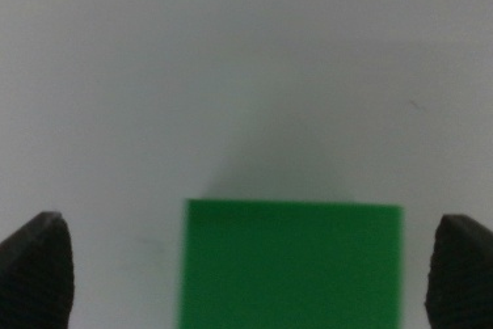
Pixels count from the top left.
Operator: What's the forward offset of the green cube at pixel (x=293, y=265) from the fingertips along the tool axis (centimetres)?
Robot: 2 cm
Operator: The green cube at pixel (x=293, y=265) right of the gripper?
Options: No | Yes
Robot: Yes
